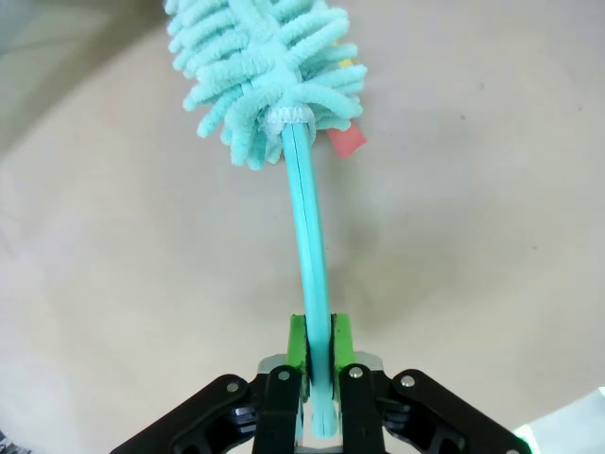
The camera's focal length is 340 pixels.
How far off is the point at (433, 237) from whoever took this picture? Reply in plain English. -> The distance between the lens and the point at (433, 237) is 21.5 cm.
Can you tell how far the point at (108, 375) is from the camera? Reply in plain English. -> The camera sees the point at (108, 375) at a depth of 32.0 cm.
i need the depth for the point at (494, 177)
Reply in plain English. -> The distance from the camera to the point at (494, 177) is 19.5 cm.
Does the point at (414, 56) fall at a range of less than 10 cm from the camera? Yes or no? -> No.
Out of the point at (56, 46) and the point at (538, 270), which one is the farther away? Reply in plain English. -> Between the point at (56, 46) and the point at (538, 270), the more distant from the lens is the point at (56, 46).
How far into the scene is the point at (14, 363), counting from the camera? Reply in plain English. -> From the look of it, the point at (14, 363) is 38.7 cm from the camera.
